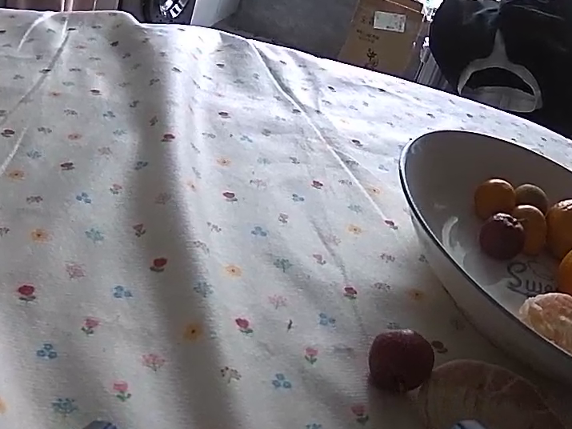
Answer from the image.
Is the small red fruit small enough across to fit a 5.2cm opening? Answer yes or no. yes
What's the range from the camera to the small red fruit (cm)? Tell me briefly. I'd estimate 22.4cm.
